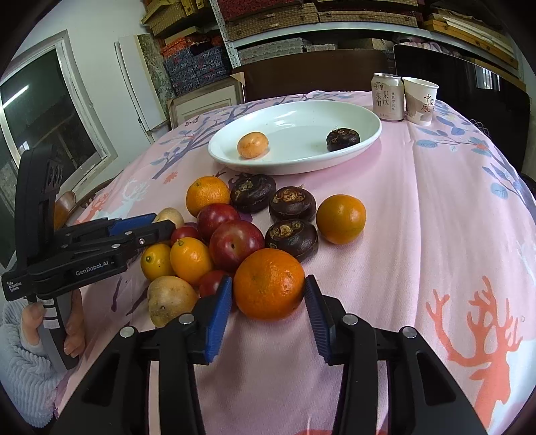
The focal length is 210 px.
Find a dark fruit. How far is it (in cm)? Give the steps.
Position in the image: (293, 236)
Edge pixels: (270, 226), (317, 248)
Size in pixels = sqrt((317 - 270)^2 + (248 - 226)^2) = 52 px
True size ≈ 3.9 cm
Distance = focal length * true size / size in pixels = 210 * 3.9 / 52 = 15.8 cm
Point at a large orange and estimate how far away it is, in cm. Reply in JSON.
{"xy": [268, 280], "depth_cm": 10.8}
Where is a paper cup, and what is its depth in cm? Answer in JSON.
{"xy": [421, 92], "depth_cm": 22.0}
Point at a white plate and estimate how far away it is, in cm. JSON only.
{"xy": [296, 128], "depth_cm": 32.2}
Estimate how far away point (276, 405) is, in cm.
8.7
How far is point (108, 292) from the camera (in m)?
0.178
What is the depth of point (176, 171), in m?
0.334
